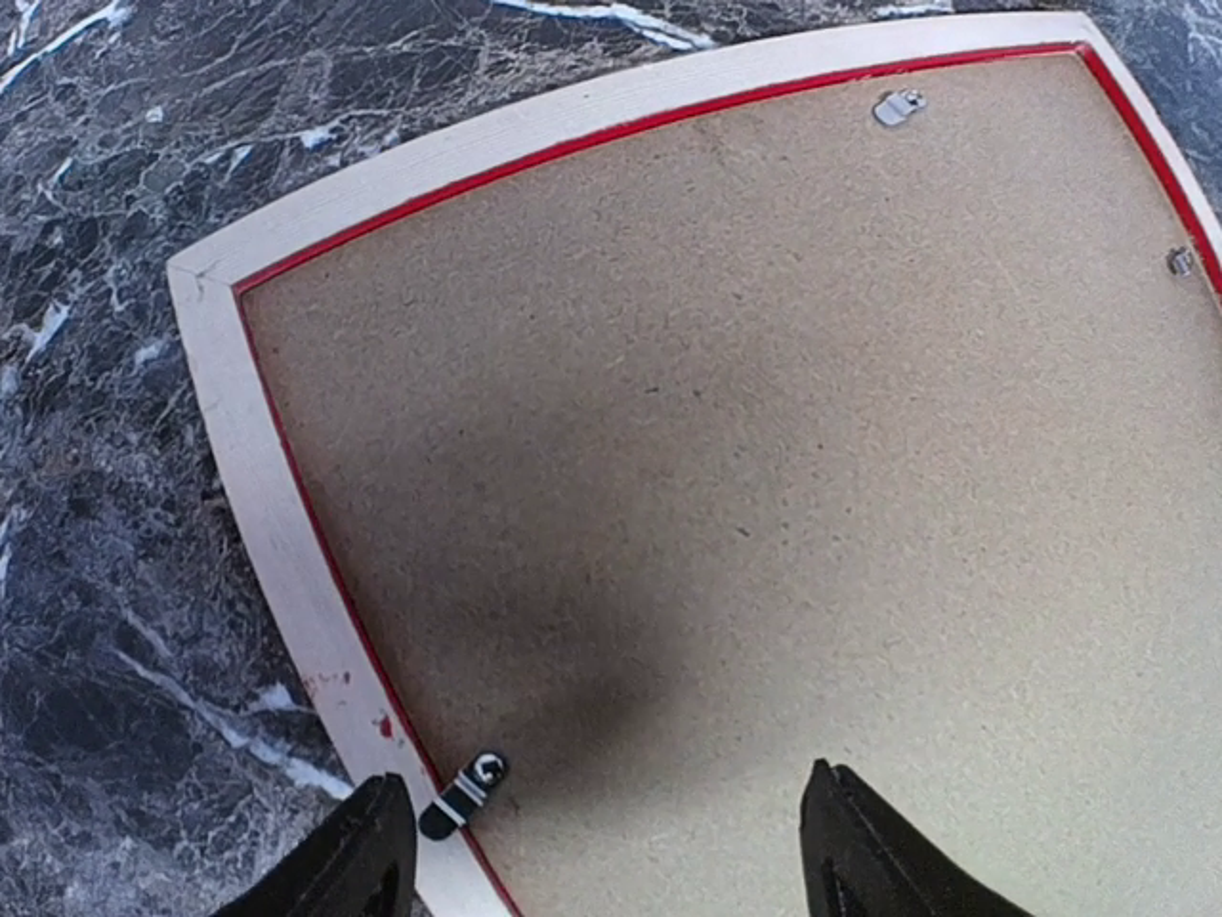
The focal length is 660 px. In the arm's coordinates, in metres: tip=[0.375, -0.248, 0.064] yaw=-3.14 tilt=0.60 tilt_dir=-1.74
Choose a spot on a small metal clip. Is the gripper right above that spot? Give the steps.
Small metal clip: pixel (902, 104)
Spot straight below the gripper: (589, 750)
Error right in the image ≈ 0.091 m
Error up in the image ≈ 0.162 m
Image right, in the arm's axes = (cos(yaw), sin(yaw)) = (cos(-3.14), sin(-3.14)) = (-1.000, -0.002)
Image up, in the arm's axes = (-sin(yaw), cos(yaw)) = (0.002, -1.000)
Move = error right * image right + error up * image up = 0.091 * (-1.000, -0.002) + 0.162 * (0.002, -1.000) = (-0.091, -0.162) m
Target = tip + move = (0.375, -0.248) + (-0.091, -0.162) = (0.284, -0.410) m
Length of the move = sqrt((-0.091)^2 + (-0.162)^2) = 0.186 m
Lined up (within 0.02 m)? 0.186 >= 0.02, so no
